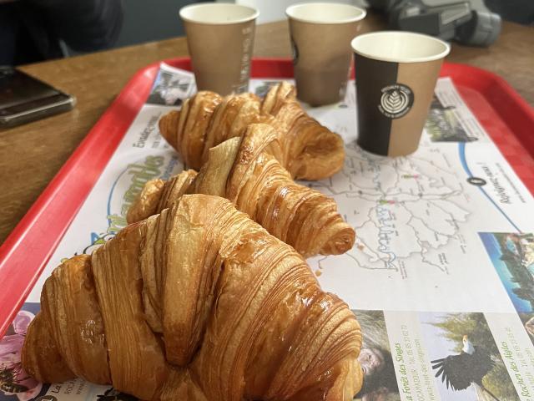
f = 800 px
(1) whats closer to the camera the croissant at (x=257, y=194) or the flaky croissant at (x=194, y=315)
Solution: the flaky croissant
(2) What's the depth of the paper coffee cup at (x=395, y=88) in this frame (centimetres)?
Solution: 54.2 cm
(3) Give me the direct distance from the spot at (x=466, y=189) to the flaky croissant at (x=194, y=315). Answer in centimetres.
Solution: 23.6 cm
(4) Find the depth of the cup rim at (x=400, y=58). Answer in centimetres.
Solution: 53.1 cm
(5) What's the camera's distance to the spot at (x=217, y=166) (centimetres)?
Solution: 45.4 cm
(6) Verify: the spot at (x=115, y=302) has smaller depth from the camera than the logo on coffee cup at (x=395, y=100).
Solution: yes
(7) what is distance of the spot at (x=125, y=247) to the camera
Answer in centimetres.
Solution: 39.1 cm
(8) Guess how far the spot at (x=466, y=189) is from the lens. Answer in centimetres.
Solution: 53.5 cm
